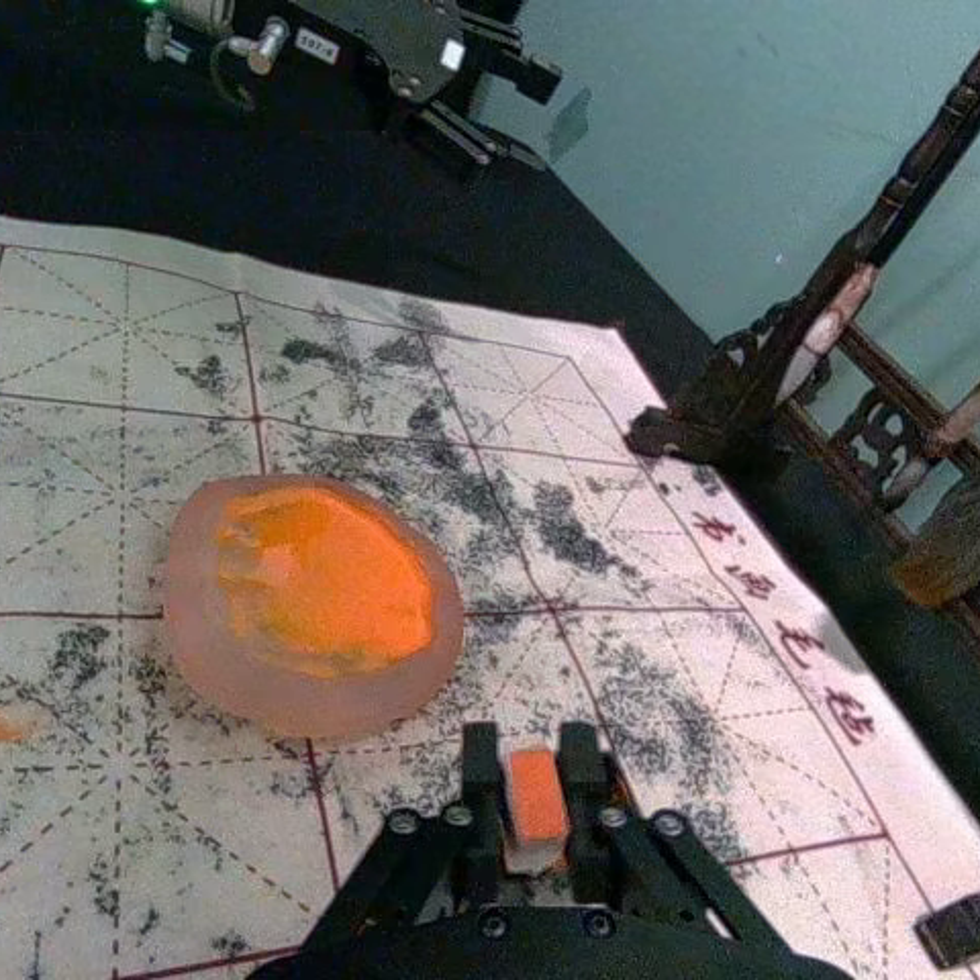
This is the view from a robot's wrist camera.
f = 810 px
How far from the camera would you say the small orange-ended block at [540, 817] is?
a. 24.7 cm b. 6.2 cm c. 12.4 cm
c

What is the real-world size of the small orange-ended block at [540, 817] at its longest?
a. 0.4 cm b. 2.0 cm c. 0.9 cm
b

